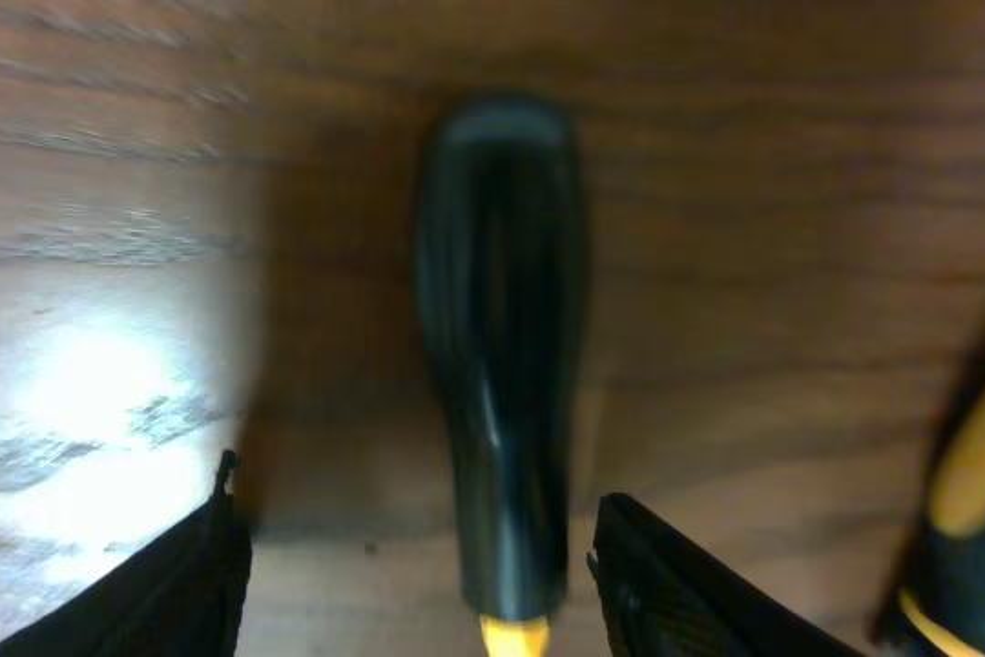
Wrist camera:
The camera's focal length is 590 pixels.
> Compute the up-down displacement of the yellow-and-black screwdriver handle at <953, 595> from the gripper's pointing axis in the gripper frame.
0.014m down
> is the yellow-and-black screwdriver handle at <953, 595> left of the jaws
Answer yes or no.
No
